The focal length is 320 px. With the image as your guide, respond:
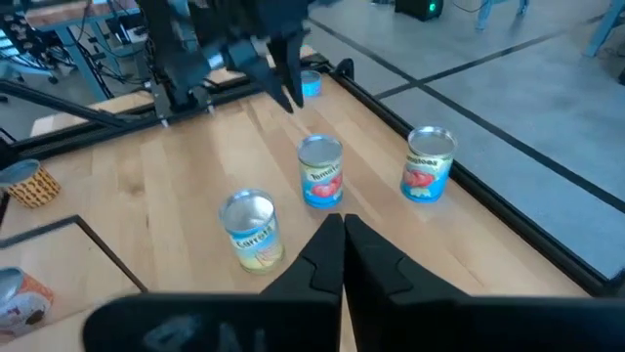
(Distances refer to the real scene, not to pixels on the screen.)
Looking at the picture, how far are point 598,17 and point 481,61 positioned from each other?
1523 millimetres

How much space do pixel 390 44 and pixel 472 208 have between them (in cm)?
288.2

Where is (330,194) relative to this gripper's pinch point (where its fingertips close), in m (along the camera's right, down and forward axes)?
(0.016, 0.009, 0.378)

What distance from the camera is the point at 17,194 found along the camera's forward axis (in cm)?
53.4

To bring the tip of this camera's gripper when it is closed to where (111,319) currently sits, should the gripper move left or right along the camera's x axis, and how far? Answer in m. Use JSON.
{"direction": "left", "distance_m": 0.032}

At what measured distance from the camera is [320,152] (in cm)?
45.8

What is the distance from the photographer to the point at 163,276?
441 millimetres

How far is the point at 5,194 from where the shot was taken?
1.936 feet

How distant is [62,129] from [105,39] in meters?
2.791

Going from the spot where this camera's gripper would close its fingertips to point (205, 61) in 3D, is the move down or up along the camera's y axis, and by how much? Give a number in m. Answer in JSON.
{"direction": "up", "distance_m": 0.119}

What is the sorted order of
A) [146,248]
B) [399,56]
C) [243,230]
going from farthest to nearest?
1. [399,56]
2. [146,248]
3. [243,230]

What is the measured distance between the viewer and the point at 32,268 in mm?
467

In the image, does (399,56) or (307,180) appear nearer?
(307,180)

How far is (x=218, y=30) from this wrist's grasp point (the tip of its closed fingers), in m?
0.240

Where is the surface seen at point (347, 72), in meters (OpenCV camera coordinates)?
(0.086, -0.261, 0.802)

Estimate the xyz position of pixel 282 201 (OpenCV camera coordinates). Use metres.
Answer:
(-0.050, 0.043, 0.524)

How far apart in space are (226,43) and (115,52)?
3.136 m

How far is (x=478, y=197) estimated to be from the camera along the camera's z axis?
19.45 inches

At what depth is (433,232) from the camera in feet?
1.511

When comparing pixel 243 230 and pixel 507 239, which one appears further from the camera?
pixel 507 239

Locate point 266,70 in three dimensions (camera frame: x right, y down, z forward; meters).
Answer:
(-0.045, -0.100, 0.302)

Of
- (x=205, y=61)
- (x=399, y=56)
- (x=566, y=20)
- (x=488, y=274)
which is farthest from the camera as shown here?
(x=566, y=20)

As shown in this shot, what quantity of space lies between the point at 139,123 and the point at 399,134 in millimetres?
565

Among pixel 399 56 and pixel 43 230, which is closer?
pixel 43 230

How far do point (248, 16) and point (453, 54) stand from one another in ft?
9.627

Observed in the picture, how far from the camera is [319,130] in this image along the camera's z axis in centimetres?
65.6

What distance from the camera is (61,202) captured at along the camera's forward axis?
563 mm
